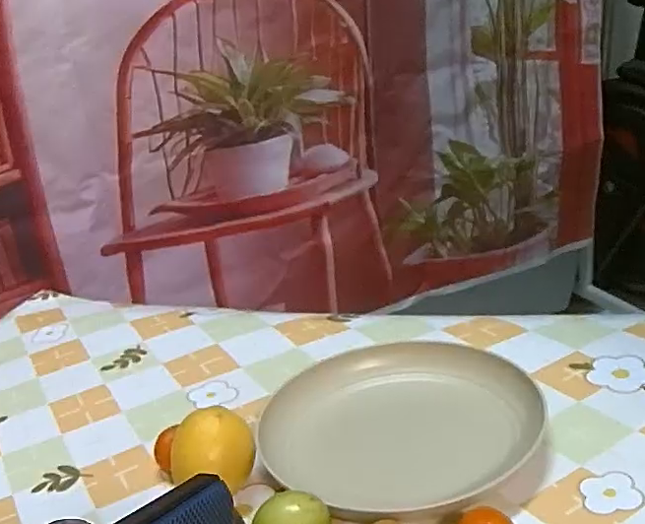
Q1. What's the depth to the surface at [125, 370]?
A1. 0.65 metres

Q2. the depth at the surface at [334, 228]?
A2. 1.22 metres

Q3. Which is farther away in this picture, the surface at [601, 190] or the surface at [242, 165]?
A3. The surface at [601, 190]

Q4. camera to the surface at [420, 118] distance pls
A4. 1.22 metres

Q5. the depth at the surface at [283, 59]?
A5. 1.09 metres

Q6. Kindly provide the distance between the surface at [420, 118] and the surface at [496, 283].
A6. 0.38 metres

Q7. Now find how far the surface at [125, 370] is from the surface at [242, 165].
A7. 0.53 metres

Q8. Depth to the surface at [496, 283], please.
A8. 1.40 metres

